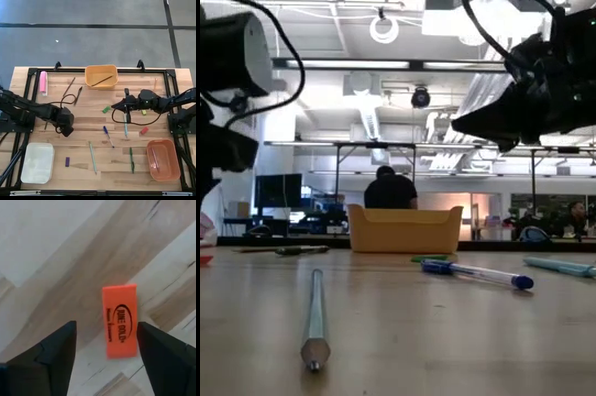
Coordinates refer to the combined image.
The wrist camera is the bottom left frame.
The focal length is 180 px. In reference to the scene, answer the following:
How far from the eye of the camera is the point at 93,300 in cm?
10.9

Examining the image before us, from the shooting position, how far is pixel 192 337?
117 millimetres

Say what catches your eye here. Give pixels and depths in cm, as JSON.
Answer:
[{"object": "orange-red eraser", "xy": [120, 321], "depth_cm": 10.8}]

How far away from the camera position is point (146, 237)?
0.336 feet

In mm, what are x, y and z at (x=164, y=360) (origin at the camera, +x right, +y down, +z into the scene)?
(28, 26, 74)

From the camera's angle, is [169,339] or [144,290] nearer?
[169,339]

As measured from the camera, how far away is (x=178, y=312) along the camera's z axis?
0.11 meters

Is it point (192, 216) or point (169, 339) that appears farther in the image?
point (192, 216)

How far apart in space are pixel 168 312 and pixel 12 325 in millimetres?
98

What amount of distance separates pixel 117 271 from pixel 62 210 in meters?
0.05

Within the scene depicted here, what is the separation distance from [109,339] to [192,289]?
0.198ft

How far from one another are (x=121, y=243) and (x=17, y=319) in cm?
7.8

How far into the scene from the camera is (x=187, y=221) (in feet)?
0.33

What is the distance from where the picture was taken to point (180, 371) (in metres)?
0.06

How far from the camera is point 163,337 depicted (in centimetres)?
8.1

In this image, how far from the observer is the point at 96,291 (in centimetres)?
10.7

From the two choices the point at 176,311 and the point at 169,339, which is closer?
the point at 169,339

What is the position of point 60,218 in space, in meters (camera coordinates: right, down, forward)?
(-0.021, -0.044, 0.098)
